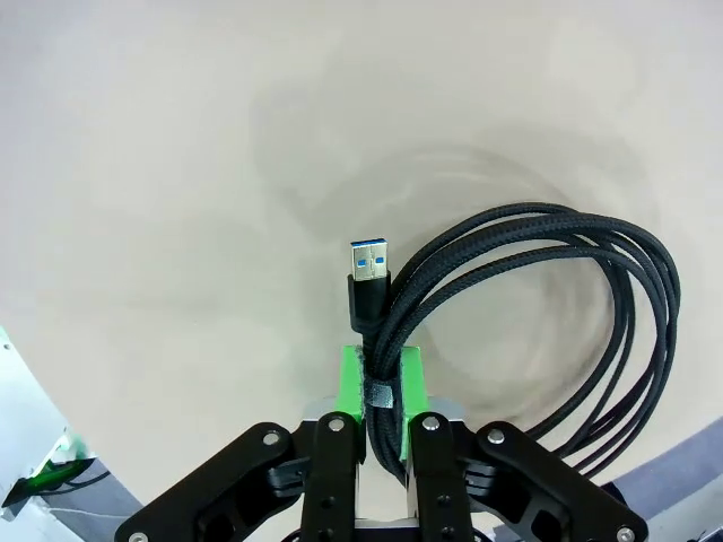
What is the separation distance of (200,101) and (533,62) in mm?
132

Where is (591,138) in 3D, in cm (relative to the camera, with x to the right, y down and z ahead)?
(9.7, -6.1, 14.7)

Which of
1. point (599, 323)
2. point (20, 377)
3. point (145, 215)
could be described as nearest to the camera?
point (145, 215)

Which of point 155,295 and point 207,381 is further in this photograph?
point 207,381

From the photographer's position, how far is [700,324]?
189 mm

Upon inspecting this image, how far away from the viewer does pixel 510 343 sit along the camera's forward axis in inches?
7.53

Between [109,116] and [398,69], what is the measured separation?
4.81 inches

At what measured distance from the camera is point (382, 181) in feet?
0.514

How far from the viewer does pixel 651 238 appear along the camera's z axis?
138 mm

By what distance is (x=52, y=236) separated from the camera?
163 millimetres

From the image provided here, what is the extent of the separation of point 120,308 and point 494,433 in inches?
7.01

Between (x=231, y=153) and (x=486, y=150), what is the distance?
3.98 inches

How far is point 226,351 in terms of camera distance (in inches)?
7.47

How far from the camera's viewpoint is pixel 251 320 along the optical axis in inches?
7.19

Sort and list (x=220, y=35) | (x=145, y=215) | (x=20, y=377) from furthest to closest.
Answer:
(x=20, y=377)
(x=145, y=215)
(x=220, y=35)

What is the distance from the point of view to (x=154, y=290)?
176mm

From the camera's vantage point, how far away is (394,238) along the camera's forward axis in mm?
167

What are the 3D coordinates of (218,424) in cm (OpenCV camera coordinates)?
(-8.1, 7.9, 21.1)

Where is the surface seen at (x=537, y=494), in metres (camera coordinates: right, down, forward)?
(0.041, 0.050, 0.082)

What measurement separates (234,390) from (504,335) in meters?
0.139

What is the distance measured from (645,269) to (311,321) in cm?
15.1

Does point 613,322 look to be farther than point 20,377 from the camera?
No

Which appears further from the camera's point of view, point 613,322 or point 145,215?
point 613,322
